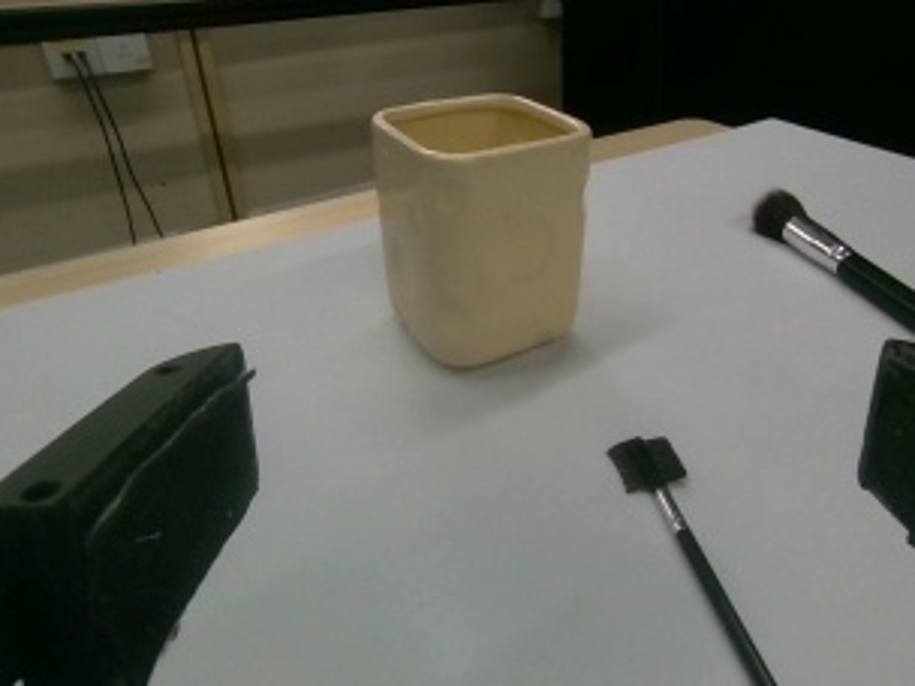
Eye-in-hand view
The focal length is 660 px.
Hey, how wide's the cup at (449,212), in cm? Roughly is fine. 9
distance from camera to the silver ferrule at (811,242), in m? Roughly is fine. 0.41
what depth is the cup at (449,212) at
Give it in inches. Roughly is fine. 10
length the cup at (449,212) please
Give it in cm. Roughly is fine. 13
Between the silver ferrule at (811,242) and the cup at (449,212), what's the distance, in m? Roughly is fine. 0.26
